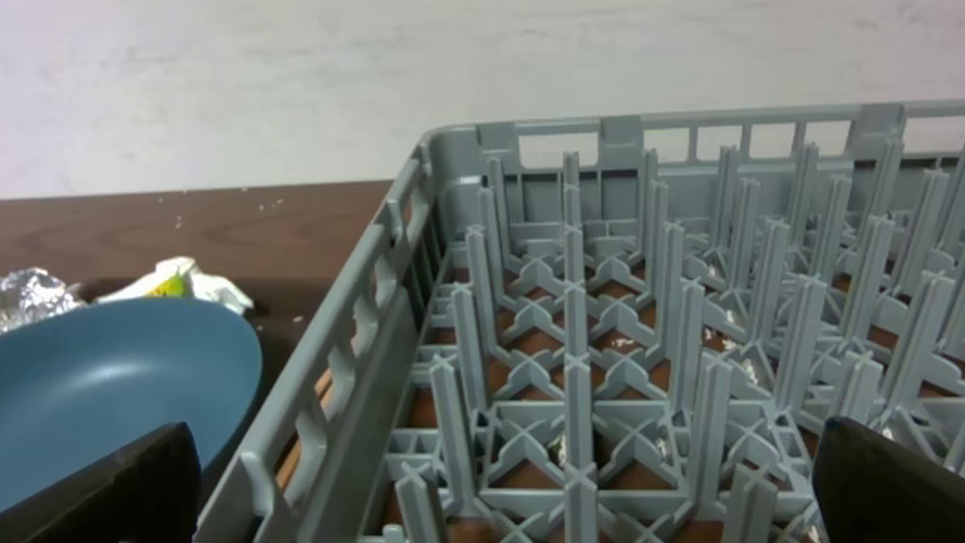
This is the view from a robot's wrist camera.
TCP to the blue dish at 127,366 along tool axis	23.0 cm
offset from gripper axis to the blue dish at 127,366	left: 24.2 cm, down: 14.4 cm
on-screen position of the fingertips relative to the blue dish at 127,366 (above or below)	below
